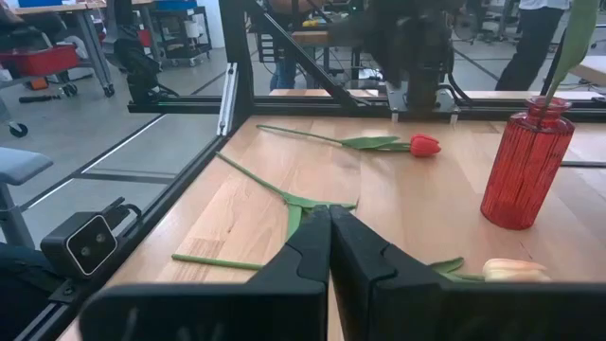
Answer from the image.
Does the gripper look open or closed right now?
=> It looks closed.
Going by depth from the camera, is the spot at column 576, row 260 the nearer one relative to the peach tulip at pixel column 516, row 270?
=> No
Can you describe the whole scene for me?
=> Several tulips with long green stems lie on a light wooden tabletop, including a red one and a peach one, and a ribbed red glass vase with a stem in it stands on the right. Dark gripper fingers fill the bottom of the view, and a black metal frame surrounds the table. Behind it is a room with a grey floor, work tables, carts and people partly in view.
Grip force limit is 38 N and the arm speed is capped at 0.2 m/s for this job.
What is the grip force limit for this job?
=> The grip force limit is 38 N.
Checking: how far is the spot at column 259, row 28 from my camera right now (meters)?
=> Around 0.57 metres
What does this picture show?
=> A robot gripper's view of a wooden table with cut tulips lying on it and a red glass vase holding a stem, in a workshop-like room.
